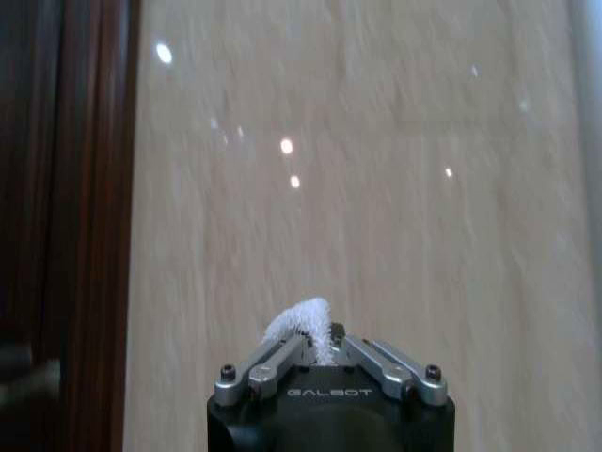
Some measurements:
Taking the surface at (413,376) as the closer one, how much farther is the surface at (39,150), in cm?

29.7 cm

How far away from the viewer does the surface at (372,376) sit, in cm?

13.7 cm

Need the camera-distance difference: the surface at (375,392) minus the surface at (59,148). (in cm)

-30.1 cm

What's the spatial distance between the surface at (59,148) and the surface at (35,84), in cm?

8.3 cm

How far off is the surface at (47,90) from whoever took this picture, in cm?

43.8 cm

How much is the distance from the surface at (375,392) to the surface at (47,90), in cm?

54.8 cm

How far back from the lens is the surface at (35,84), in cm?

43.7 cm

